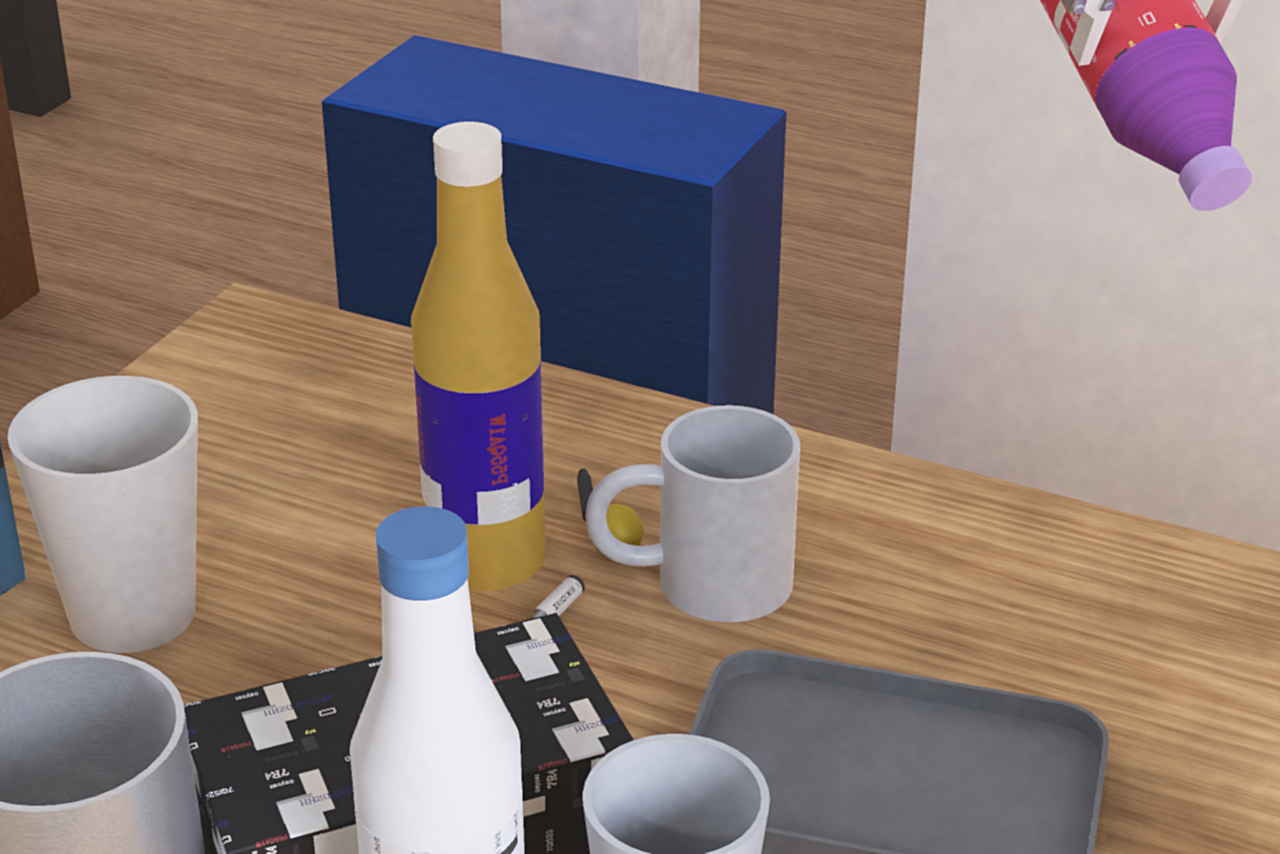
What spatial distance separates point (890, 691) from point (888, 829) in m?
0.09

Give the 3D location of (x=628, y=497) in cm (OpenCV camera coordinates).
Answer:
(-0.6, 3.7, 114.3)

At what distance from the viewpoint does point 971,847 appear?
925 millimetres

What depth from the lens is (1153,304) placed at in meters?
2.33

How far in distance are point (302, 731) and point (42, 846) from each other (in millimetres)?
131

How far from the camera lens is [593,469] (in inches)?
45.85

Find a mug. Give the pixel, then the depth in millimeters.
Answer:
[715, 520], 1024 millimeters

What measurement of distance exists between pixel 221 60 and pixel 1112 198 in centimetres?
208.9

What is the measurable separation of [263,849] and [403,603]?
17.1 cm

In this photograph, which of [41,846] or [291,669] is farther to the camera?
[291,669]

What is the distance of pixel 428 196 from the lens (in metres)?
2.38

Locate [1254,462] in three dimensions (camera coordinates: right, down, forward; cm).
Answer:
(66.3, 3.8, 236.7)

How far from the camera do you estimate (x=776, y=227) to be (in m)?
2.43

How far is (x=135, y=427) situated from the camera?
3.426ft

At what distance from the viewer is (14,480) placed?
115.5 cm

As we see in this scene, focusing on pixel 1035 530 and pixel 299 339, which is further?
pixel 299 339

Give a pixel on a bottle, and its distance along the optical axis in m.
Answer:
(433, 708), 0.744 m

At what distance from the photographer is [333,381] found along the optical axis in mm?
1237
